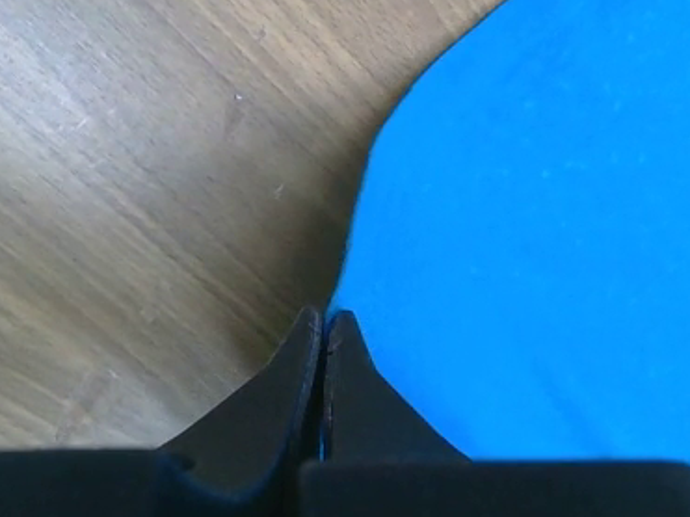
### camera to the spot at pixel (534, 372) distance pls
That's 270 millimeters.

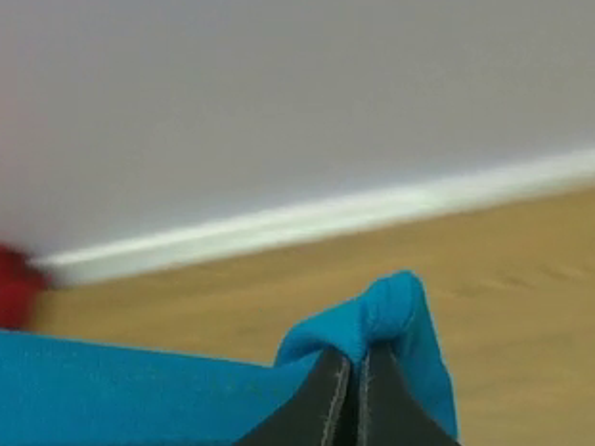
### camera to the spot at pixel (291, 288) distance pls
That's 559 millimeters.

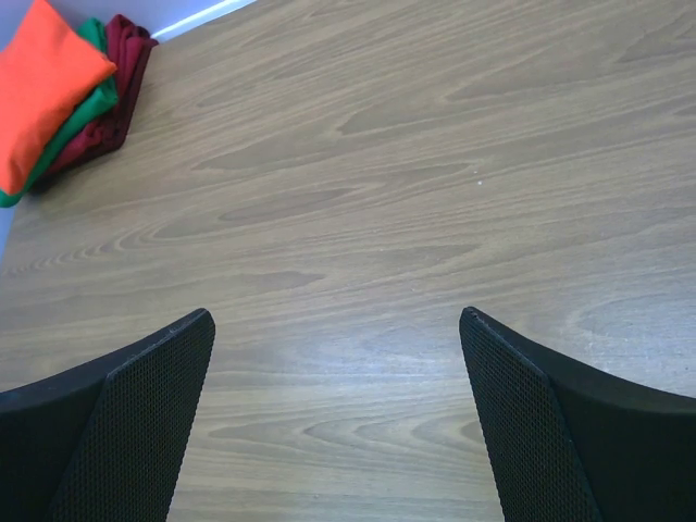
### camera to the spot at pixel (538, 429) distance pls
That's 88 millimeters.

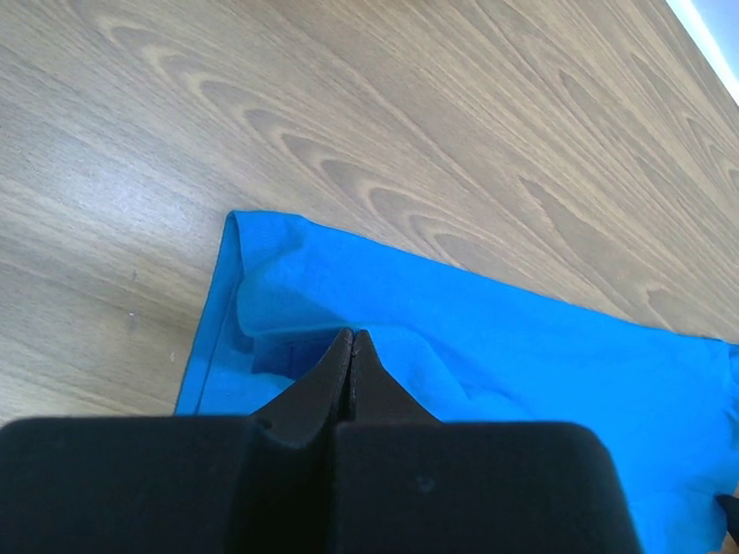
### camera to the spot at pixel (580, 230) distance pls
That's 375 millimeters.

